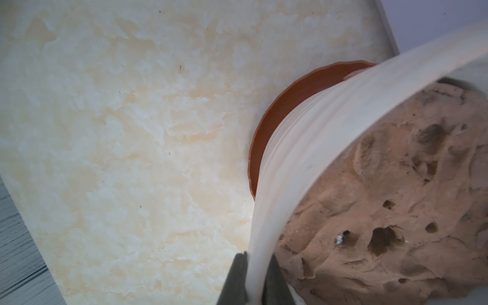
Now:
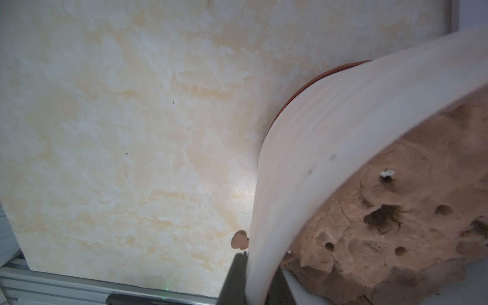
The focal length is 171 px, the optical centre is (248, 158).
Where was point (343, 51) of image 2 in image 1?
[302, 70]
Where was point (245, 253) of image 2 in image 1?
on the gripper
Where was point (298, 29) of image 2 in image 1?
[257, 65]
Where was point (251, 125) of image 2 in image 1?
[239, 155]
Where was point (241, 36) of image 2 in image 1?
[212, 85]
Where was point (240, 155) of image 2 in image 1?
[237, 184]
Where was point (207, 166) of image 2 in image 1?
[210, 201]
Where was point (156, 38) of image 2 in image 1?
[145, 107]
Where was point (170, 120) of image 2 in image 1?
[170, 169]
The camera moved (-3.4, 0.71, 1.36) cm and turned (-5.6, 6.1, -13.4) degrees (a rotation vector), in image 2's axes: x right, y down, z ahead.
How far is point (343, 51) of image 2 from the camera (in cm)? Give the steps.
Match in image 1: (302, 70)
Lens distortion: small, but non-square pixels can throw off triangulation
Depth by eye ≈ 17.4 cm
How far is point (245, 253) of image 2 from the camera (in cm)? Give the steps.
Match in image 1: it moves with the camera, so can't triangulate
Depth by eye ≈ 9.2 cm
